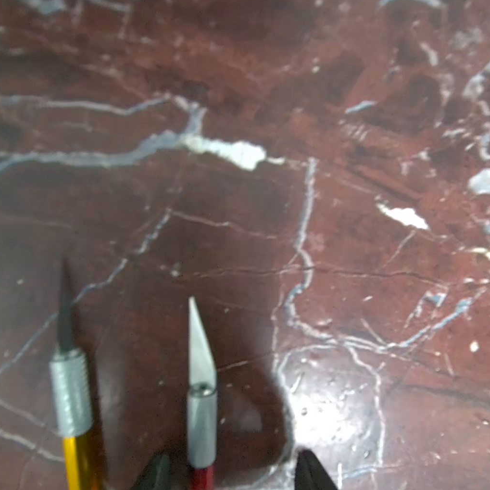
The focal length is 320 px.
[request] Work out how far the uncapped red-handled carving knife seen at (200, 428) is from the camera's viewpoint.
Options: 0.058m | 0.089m
[reply] 0.089m
[request] Please state the horizontal and vertical adjustment that aligns the gripper's axis with the uncapped red-handled carving knife seen at (200, 428).
[reply] Left by 0.008m, then up by 0.014m
